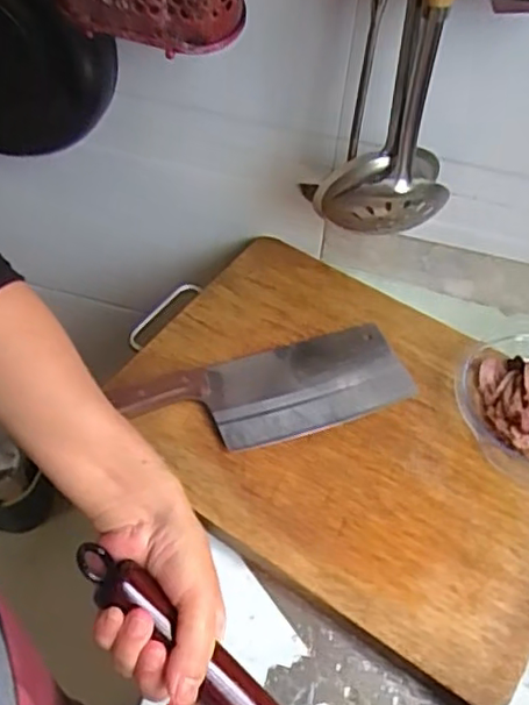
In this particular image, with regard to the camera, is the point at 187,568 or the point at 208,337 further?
the point at 208,337

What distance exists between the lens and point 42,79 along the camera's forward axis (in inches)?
24.78

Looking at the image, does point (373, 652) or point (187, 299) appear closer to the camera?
point (373, 652)

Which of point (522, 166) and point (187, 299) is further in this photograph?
point (187, 299)

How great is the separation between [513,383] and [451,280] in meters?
0.148

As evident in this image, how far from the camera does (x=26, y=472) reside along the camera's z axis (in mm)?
1211

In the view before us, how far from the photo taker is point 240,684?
422 millimetres

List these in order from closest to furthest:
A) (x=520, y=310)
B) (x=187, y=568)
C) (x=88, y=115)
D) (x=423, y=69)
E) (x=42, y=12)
(x=187, y=568) → (x=423, y=69) → (x=42, y=12) → (x=88, y=115) → (x=520, y=310)

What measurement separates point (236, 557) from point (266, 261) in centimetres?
31.6

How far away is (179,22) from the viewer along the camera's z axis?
53.1 centimetres

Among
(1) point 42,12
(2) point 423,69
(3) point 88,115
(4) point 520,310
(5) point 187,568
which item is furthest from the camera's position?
(4) point 520,310

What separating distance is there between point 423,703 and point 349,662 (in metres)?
0.060

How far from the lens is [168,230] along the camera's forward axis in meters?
0.793

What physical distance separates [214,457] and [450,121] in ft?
1.129

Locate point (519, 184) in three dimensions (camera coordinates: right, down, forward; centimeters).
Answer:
(22.5, -14.8, 64.0)

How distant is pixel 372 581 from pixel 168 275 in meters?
0.435

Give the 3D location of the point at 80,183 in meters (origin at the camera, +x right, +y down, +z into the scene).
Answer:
(-0.201, -0.185, 0.780)

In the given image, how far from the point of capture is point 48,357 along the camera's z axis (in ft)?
1.396

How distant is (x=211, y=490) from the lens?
1.949ft

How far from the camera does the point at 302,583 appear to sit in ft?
1.813

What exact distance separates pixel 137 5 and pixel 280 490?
1.281ft

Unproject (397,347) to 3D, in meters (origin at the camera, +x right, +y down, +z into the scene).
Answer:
(0.126, -0.005, 0.687)

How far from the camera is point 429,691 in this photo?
53.1 centimetres
